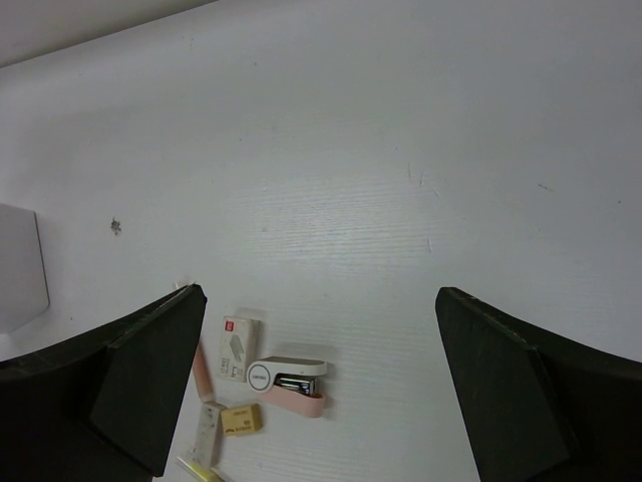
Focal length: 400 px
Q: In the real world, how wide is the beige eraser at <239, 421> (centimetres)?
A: 2.3 centimetres
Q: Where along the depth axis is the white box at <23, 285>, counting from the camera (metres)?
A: 0.460 metres
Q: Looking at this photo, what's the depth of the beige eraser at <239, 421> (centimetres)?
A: 33.9 centimetres
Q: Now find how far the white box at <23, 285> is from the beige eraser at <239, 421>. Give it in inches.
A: 12.6 inches
